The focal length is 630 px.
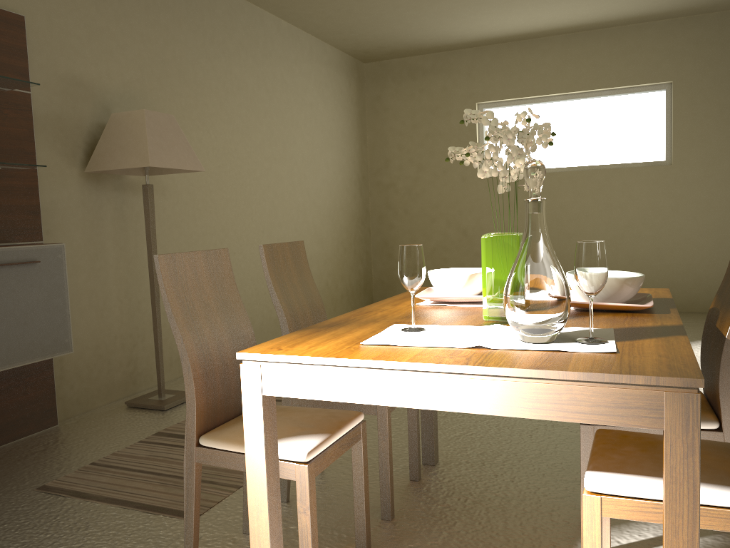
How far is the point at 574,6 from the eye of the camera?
5.88 metres

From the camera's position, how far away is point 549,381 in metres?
1.25

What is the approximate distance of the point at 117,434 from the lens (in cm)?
339

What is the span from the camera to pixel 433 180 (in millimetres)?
7520

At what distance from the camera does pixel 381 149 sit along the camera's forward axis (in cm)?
774

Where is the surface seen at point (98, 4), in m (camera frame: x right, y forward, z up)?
(-1.65, 3.91, 1.67)

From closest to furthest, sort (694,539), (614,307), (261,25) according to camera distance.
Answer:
(694,539), (614,307), (261,25)

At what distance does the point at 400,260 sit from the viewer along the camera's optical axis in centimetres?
168

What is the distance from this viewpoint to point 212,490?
2.62 meters

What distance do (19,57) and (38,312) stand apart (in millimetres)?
1394

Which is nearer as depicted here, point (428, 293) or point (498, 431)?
point (428, 293)

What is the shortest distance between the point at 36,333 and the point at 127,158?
112 cm

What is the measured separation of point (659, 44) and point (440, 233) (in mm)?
3006

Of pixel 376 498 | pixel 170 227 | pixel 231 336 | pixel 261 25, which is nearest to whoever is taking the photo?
pixel 231 336

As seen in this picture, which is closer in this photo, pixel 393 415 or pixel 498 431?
pixel 498 431

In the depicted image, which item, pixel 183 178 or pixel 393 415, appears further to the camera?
pixel 183 178

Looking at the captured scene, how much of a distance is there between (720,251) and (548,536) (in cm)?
532

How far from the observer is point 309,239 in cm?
642

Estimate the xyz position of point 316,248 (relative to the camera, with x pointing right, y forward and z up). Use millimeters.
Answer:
(-507, 6561, 263)

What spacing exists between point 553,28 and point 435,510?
5669 mm

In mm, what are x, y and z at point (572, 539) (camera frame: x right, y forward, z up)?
(700, 2129, -892)

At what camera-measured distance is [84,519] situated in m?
2.42

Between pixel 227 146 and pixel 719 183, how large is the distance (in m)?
4.84
